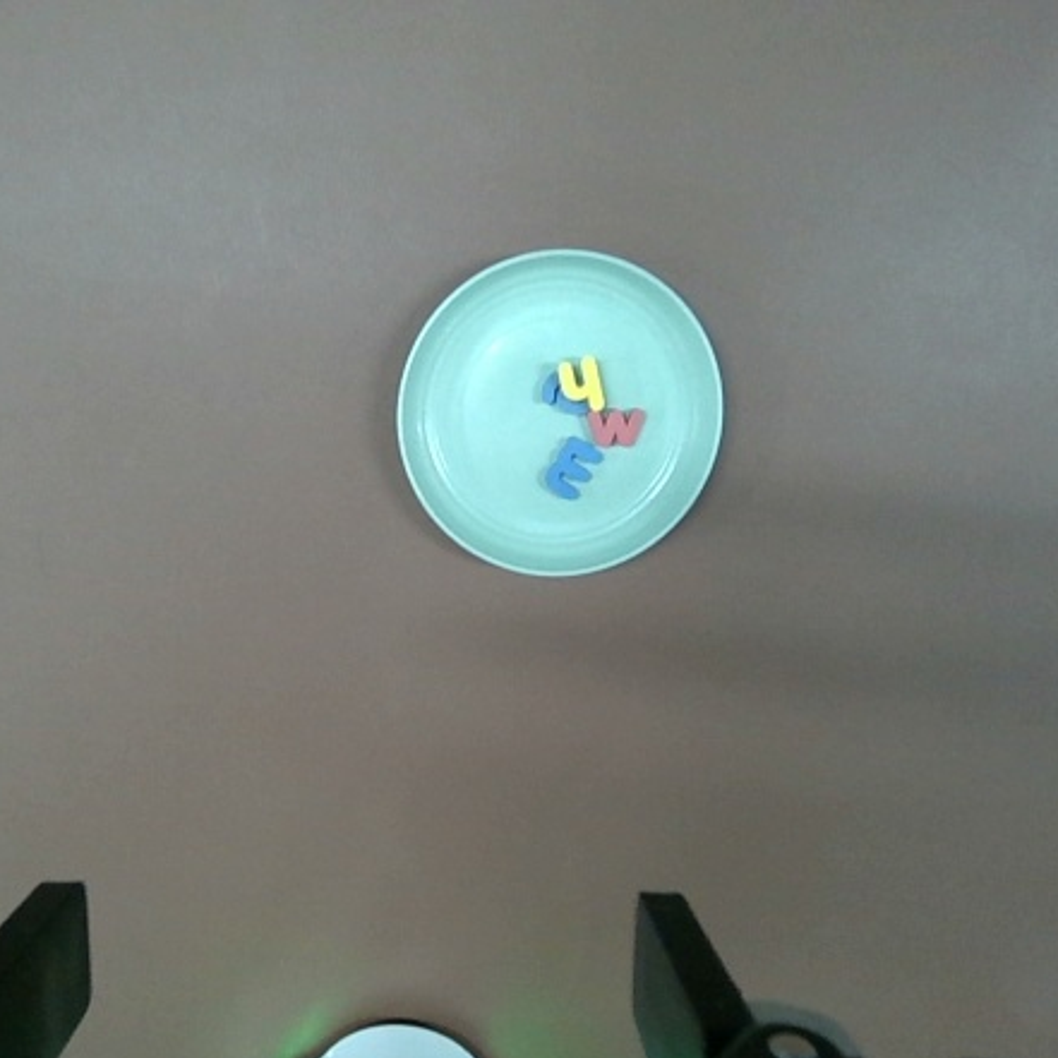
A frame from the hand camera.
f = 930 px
Prompt: Am I right that the blue plate near (481, 437) is wider than 43 cm? Reply YES or NO.
Response: NO

Prompt: Say the depth of the blue plate near (481, 437). Round it.
Response: 60 cm

